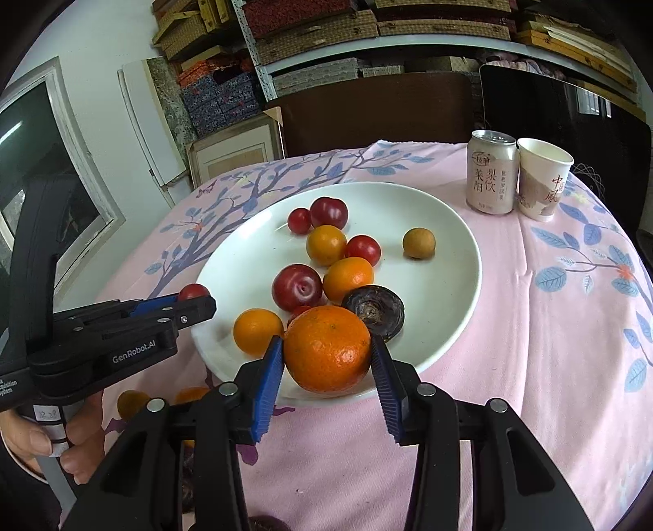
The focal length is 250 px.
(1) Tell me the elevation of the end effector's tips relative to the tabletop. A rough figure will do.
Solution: The tips are 2 inches up.
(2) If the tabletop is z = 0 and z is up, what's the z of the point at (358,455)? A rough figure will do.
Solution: It's 0 inches up.
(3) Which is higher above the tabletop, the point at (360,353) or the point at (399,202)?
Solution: The point at (360,353) is higher.
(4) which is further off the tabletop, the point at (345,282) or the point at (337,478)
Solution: The point at (345,282) is higher.
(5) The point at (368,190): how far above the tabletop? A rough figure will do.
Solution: Its height is 1 inch.
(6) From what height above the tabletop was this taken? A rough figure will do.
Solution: It's 6 inches up.
